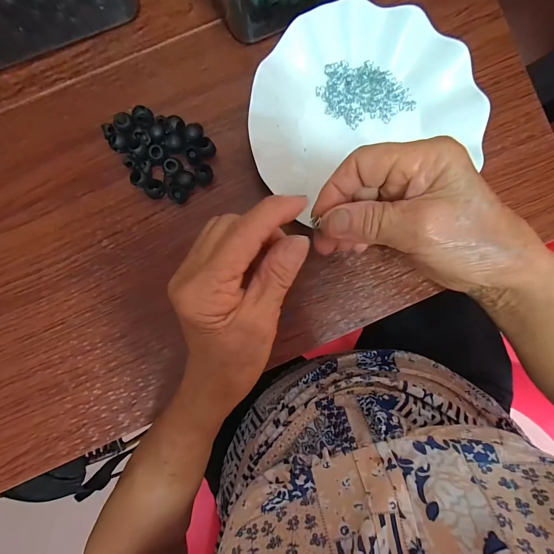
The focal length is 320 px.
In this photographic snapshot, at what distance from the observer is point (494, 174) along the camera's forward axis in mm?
286

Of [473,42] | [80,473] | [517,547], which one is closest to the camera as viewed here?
[517,547]

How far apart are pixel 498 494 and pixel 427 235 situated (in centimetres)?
15.4

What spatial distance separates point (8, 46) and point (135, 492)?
0.354 metres

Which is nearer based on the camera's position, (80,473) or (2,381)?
(2,381)

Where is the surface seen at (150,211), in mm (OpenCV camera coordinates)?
(-106, -54, 266)

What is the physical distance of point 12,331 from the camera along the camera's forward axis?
261mm

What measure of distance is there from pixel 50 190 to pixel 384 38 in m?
0.301

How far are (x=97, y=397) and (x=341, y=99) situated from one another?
322mm

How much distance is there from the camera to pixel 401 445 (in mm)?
215

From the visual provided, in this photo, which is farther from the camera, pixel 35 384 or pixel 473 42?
pixel 473 42

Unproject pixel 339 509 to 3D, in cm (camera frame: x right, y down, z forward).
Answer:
(3.8, 14.3, 18.9)

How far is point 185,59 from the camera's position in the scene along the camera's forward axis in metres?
0.277

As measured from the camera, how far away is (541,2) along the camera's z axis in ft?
3.411

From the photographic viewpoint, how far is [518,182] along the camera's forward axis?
0.284 meters

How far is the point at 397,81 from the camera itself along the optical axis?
0.271 meters

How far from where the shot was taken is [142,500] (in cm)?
22.0

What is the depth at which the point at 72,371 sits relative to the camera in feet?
0.858

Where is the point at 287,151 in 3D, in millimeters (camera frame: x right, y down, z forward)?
(8, -103, 265)

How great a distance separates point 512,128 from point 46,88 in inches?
15.84

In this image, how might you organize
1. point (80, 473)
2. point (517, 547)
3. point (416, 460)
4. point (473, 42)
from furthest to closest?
point (80, 473), point (473, 42), point (416, 460), point (517, 547)

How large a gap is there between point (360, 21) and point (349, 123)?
0.249ft

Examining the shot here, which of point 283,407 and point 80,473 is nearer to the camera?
point 283,407
